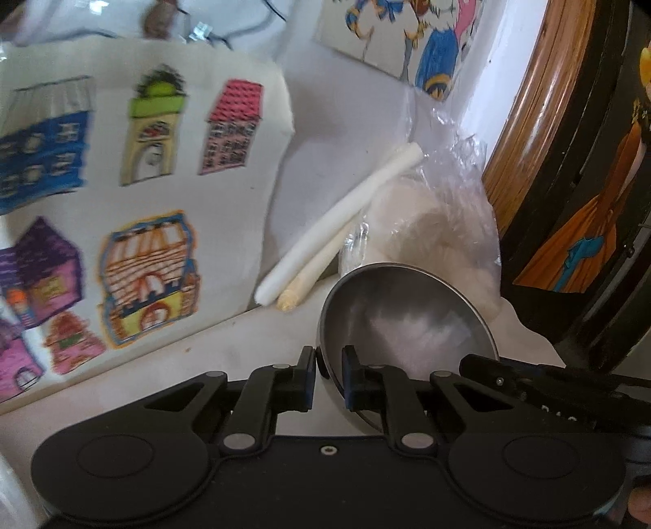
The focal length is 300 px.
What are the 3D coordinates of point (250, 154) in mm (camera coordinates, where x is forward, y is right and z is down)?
(190, -53, -86)

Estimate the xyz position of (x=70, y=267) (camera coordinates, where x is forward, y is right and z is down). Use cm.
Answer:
(13.2, -15.3, -0.8)

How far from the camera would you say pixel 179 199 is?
0.171 meters

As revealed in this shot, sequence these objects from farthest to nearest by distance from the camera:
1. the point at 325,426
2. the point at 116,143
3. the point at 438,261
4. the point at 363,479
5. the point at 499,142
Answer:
1. the point at 499,142
2. the point at 438,261
3. the point at 325,426
4. the point at 116,143
5. the point at 363,479

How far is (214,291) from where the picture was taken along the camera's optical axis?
24.1 cm

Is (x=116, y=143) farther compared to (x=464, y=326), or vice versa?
(x=464, y=326)

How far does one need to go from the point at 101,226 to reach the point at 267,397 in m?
0.142

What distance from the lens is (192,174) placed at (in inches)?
6.59

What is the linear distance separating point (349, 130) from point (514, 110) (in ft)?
0.988

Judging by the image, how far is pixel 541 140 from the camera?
329mm

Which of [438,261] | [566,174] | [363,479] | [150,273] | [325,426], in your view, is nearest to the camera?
[363,479]

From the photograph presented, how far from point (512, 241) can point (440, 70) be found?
0.470 meters

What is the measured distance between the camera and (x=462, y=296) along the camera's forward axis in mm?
205

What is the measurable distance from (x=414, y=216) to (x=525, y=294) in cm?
74.1

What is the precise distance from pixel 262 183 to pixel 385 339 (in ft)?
0.474

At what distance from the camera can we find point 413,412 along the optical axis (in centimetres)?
7.1

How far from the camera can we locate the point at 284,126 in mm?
190

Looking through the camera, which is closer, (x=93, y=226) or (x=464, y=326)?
(x=93, y=226)

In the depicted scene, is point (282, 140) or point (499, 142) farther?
point (499, 142)

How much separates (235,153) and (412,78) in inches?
8.14

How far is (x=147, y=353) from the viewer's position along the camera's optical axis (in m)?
0.214

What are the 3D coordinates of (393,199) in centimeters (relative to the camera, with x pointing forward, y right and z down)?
(27.4, 6.1, -7.6)

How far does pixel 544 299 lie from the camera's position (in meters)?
0.845
